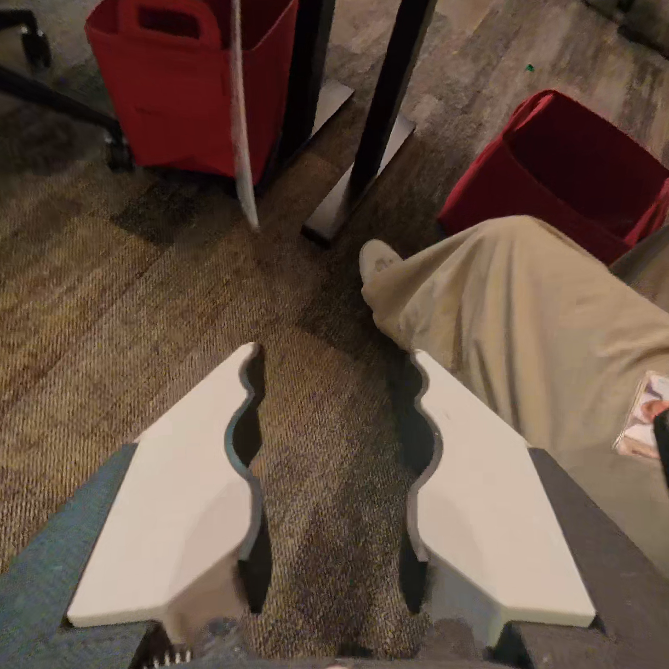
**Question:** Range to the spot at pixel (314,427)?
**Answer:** Approx. 33.3 inches

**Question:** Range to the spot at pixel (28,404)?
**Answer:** Approx. 30.0 inches

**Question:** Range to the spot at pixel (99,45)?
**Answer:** Approx. 35.3 inches

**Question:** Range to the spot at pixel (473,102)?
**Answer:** Approx. 61.9 inches

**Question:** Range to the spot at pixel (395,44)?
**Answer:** Approx. 37.8 inches

